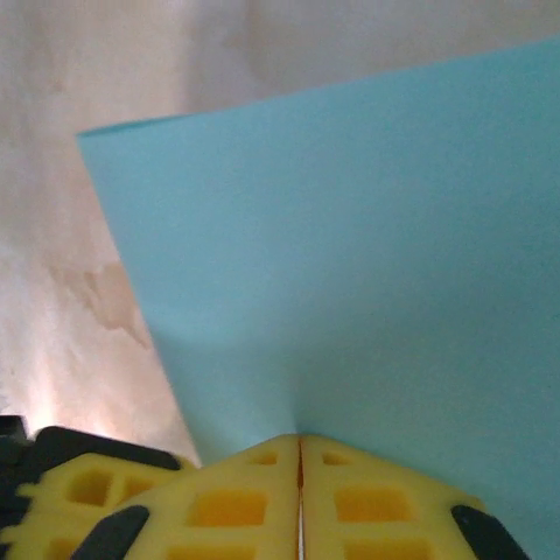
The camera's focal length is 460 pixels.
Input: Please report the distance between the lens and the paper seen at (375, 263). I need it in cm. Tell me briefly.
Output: It's 7.7cm away.
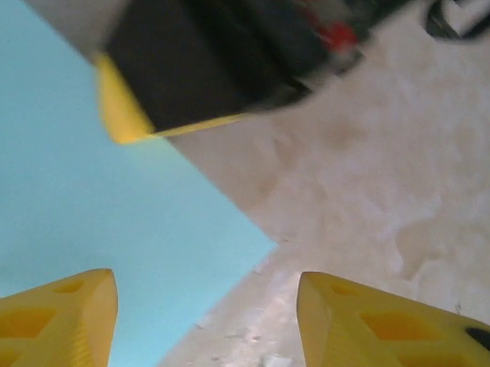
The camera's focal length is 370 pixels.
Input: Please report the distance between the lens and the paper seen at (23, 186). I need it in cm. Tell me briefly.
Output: It's 16.9cm away.
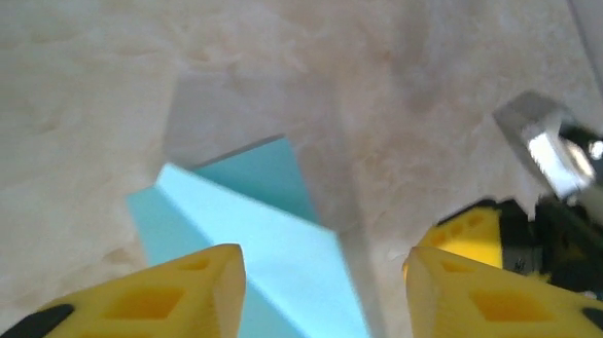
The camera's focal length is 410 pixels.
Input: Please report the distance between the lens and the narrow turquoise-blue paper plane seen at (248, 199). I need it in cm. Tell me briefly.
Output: It's 23.1cm away.
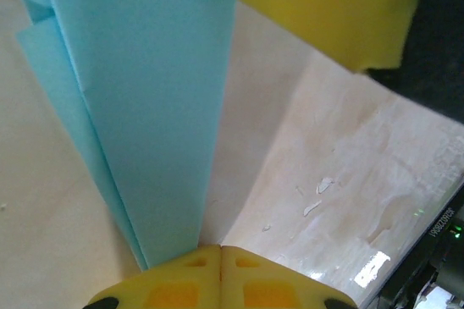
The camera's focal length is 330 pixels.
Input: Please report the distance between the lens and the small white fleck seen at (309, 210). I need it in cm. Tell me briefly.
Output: It's 12.6cm away.
